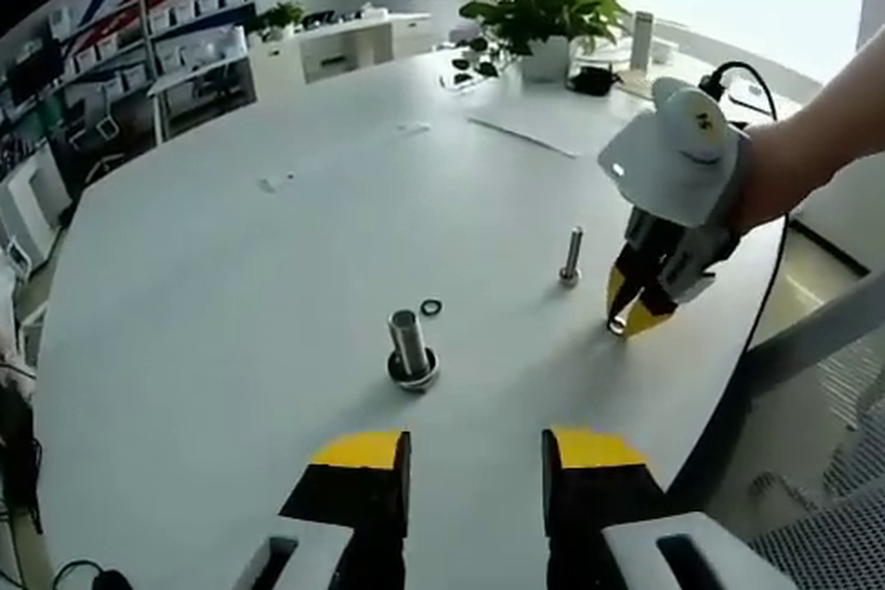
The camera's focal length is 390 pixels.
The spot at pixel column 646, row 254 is 2.9 inches above the tabletop.
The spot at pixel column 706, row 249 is 4.5 inches above the tabletop.
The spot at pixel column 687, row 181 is 6.6 inches above the tabletop.
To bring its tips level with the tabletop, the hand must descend 5.2 inches.
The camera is 10.0 inches above the tabletop.
